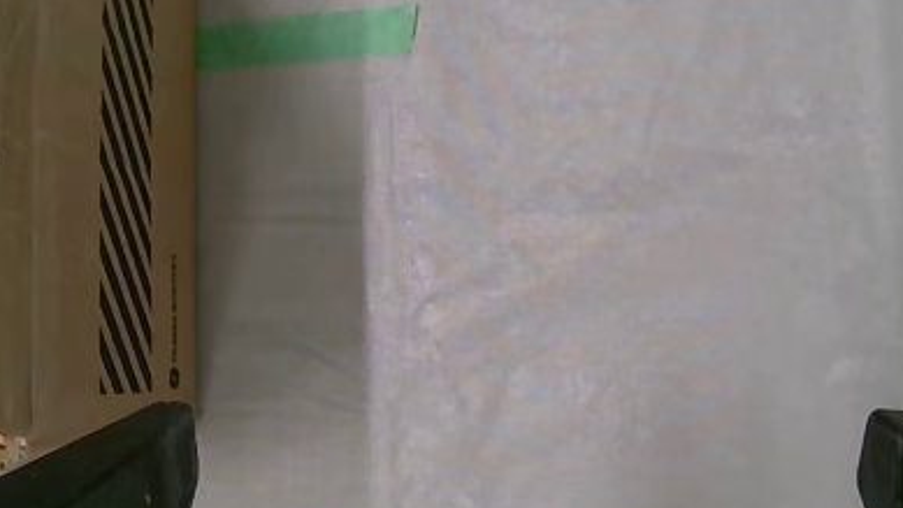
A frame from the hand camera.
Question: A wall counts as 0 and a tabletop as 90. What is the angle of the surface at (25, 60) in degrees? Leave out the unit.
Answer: 8

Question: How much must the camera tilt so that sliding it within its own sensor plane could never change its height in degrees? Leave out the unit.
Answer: 10

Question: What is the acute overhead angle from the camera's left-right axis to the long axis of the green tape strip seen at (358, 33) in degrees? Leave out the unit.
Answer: 2

